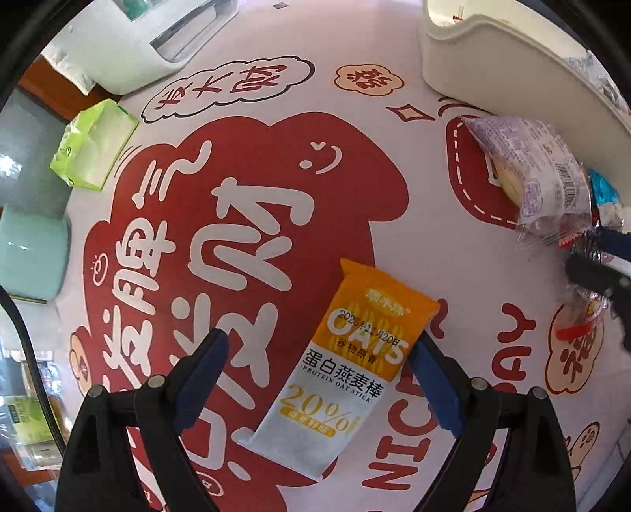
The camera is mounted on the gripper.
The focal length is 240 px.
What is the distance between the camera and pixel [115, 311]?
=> 153 millimeters
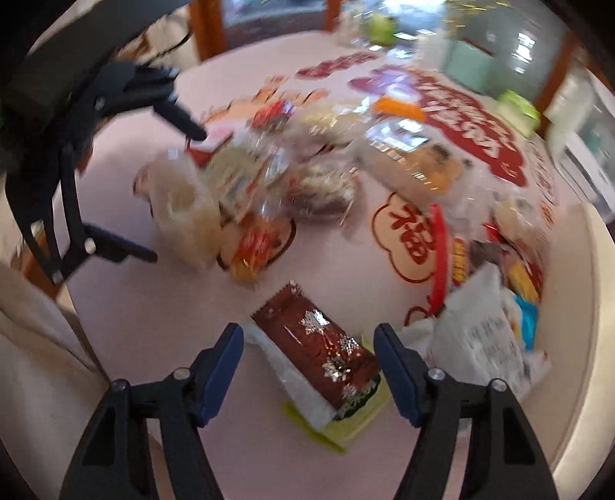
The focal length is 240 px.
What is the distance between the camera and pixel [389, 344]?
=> 90 millimeters
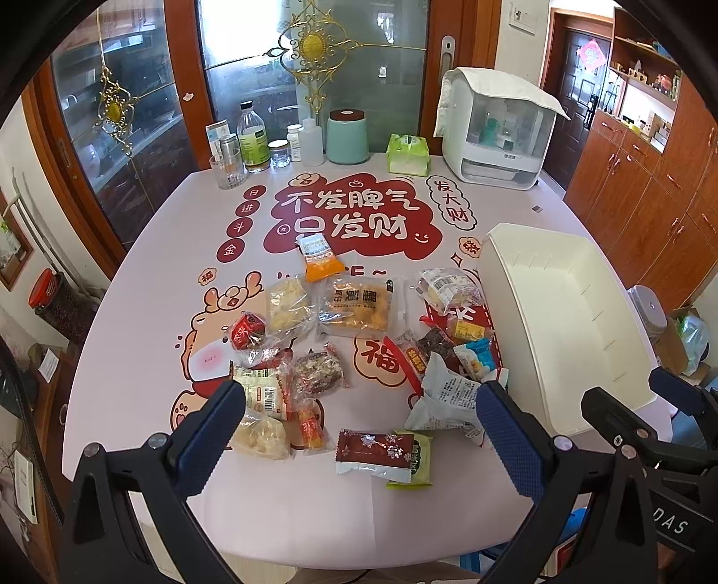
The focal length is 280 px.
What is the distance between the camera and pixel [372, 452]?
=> 253 millimeters
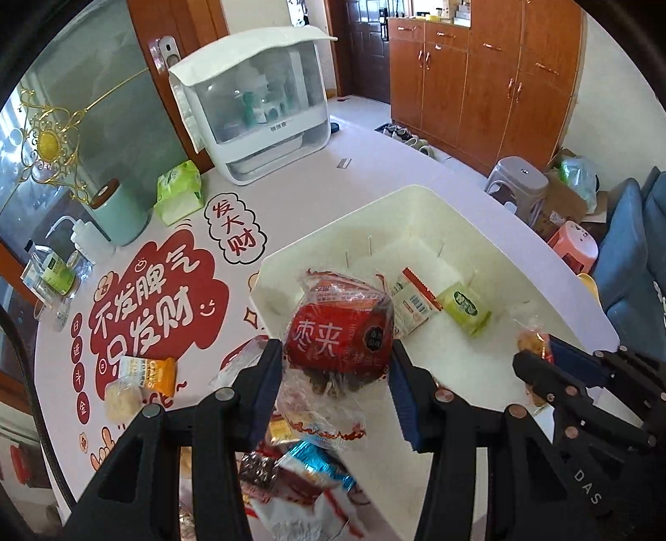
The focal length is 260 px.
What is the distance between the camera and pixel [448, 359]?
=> 258 millimeters
